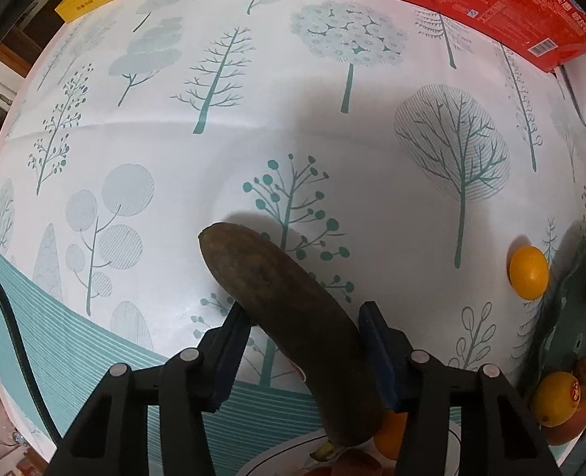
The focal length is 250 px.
The depth of point (x=414, y=330) is 12.4 cm.
From where the picture was taken, point (x=383, y=428) is about 10.0 cm away.
Seen from the camera, point (x=152, y=187) lies at a depth of 12.9 cm.
Measured in 3D, the distance from point (x=172, y=222) to point (x=383, y=428) is 16.1 cm.
Point (x=256, y=208) lies at roughly 12.8 cm from the camera.
The distance from point (x=443, y=341) to point (x=256, y=208) is 13.3 cm.
